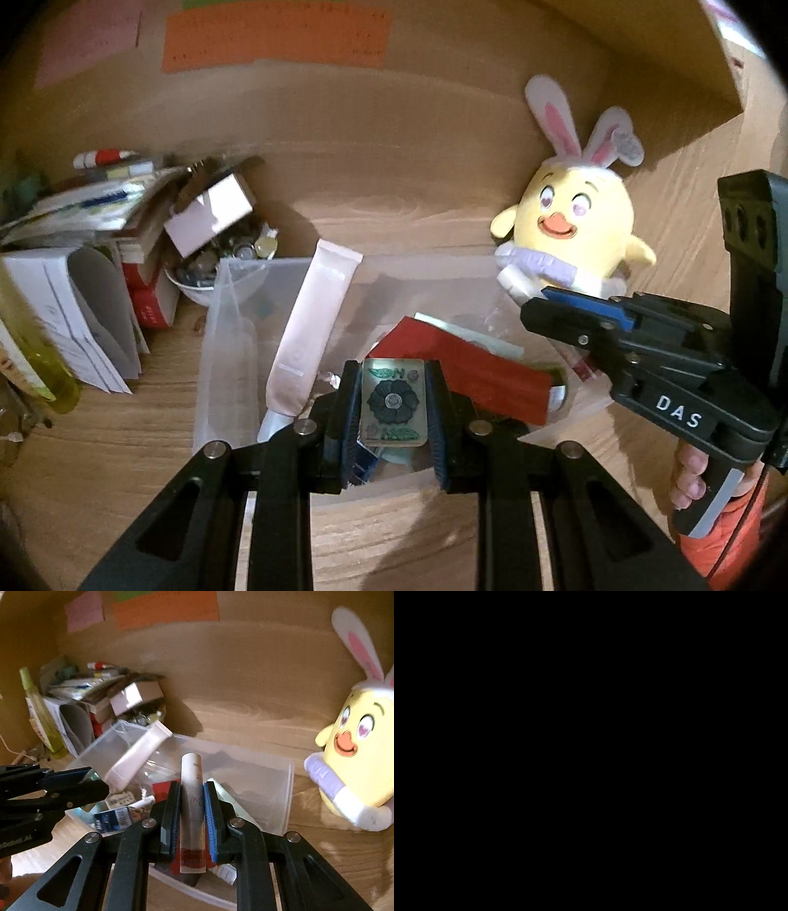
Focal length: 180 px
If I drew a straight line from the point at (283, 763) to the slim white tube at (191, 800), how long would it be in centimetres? 13.2
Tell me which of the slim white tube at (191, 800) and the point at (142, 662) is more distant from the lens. point at (142, 662)
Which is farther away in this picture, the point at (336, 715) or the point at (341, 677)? point at (336, 715)
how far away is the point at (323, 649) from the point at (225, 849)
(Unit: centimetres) 27.8
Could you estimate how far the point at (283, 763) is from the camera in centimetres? 19.3
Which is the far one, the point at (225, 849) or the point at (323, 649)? point at (323, 649)
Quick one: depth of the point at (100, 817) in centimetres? 19.4
